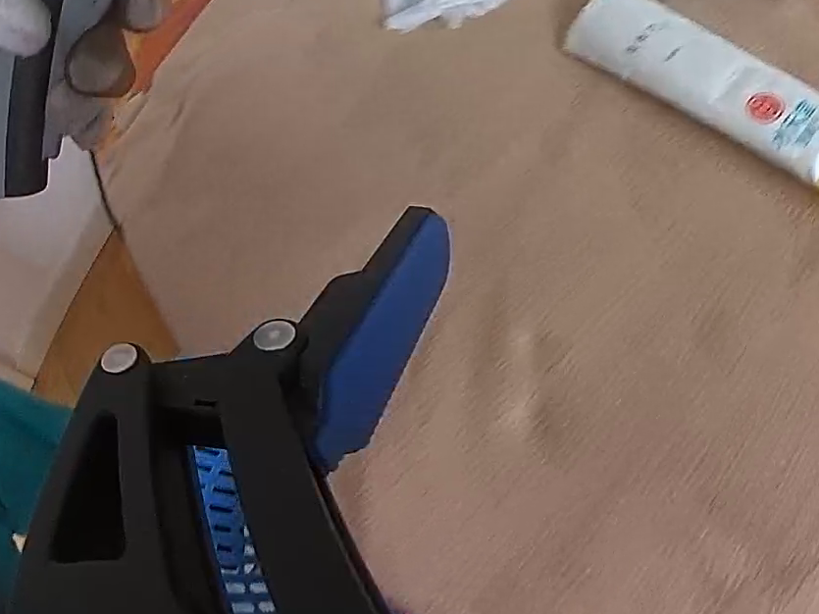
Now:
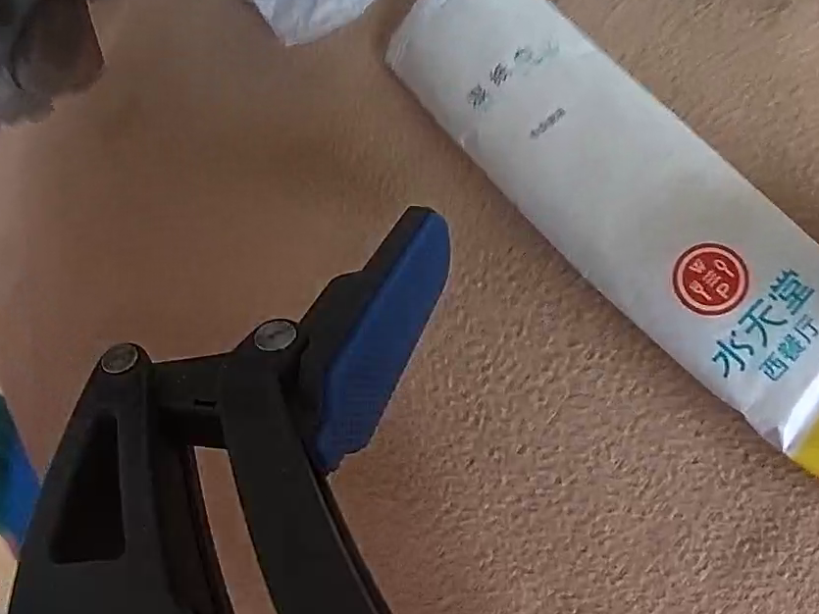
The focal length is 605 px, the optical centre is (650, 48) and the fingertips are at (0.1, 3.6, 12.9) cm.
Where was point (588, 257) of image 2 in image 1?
[702, 109]
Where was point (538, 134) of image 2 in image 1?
[668, 60]
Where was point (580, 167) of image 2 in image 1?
[692, 70]
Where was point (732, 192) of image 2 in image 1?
[770, 73]
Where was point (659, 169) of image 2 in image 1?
[732, 66]
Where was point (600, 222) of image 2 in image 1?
[707, 92]
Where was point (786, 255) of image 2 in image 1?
[799, 95]
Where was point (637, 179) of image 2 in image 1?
[722, 71]
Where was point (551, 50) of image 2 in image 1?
[667, 23]
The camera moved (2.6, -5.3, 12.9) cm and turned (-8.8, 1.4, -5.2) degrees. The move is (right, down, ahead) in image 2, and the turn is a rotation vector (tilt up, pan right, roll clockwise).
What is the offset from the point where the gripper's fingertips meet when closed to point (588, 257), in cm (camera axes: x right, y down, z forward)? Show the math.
In image 1: (702, 109)
Lens distortion: small
With the camera's turn undone = (702, 109) rotated by (8.8, -1.4, 5.2) degrees = (685, 20)
Disparity in y = 20 - 257 = -237 px
Pixels from centre = 20 - 48 = -28 px
Depth = (focal length * move down - pixels from centre * move ahead) / disparity = (605 * (-5.3) - (-28) * 12.9) / (-237) = (-3206.5 - (-361.2)) / (-237) = -2845.3 / (-237) = 12.0 cm
Right of the camera ~ -1.3 cm
Down from the camera ~ 4.3 cm
Offset = (right, down, depth) - fingertips = (-1.3, 4.3, 12.0) - (0.1, 3.6, 12.9) = (-1.4, 0.7, -0.9) cm
Between the fingers? yes
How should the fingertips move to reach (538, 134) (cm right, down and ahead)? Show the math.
In image 1: (668, 60)
Lens distortion: small
With the camera's turn undone = (668, 60) rotated by (8.8, -1.4, 5.2) degrees = (656, -32)
Disparity in y = -32 - 134 = -166 px
Pixels from centre = -32 - 48 = -80 px
Depth = (focal length * move down - pixels from centre * move ahead) / disparity = (605 * (-5.3) - (-80) * 12.9) / (-166) = (-3206.5 - (-1032)) / (-166) = -2174.5 / (-166) = 13.1 cm
Right of the camera = (x - centre x) * depth / focal length = (538 - 650) * 13.1 / 605 = -2.4 cm
Down from the camera = (y - centre y) * depth / focal length = (134 - 48) * 13.1 / 605 = 1.9 cm
Offset = (right, down, depth) - fingertips = (-2.4, 1.9, 13.1) - (0.1, 3.6, 12.9) = (-2.5, -1.7, 0.2) cm
Between the fingers? maybe
